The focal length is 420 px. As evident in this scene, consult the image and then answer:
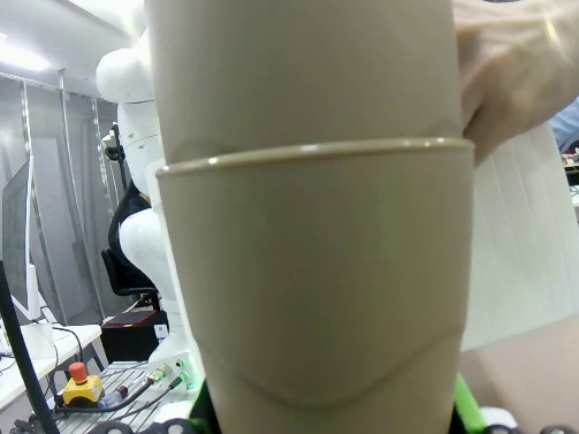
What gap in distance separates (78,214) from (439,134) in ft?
16.830

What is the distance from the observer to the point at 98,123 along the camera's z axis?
506.3 cm

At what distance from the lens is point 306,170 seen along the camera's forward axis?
65 millimetres

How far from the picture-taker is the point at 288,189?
0.066 m

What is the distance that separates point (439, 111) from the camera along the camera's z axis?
7.5cm

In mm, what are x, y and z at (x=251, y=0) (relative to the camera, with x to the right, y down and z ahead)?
(-7, -38, 65)

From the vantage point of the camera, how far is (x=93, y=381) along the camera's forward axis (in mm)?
817

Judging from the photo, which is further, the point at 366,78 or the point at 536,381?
the point at 536,381

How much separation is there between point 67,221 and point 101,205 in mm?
767

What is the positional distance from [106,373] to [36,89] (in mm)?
4137

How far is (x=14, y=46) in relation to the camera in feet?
9.487

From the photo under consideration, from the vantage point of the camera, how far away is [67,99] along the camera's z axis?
442.5cm

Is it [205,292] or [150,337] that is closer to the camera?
[205,292]

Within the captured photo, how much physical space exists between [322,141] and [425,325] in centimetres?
4.1

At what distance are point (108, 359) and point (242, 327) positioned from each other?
2.666 meters

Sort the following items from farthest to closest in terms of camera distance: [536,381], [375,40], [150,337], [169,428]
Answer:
[150,337]
[536,381]
[169,428]
[375,40]

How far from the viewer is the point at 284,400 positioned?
0.078 metres

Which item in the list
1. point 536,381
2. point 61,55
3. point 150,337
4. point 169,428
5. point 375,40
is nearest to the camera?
point 375,40

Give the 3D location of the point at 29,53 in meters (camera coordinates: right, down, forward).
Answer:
(-2.497, -1.594, 3.183)

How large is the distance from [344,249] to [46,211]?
15.285ft

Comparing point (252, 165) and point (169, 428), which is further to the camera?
point (169, 428)

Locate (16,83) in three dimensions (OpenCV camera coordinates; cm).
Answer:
(-287.3, -143.7, 351.3)

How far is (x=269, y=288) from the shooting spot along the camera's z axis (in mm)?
71
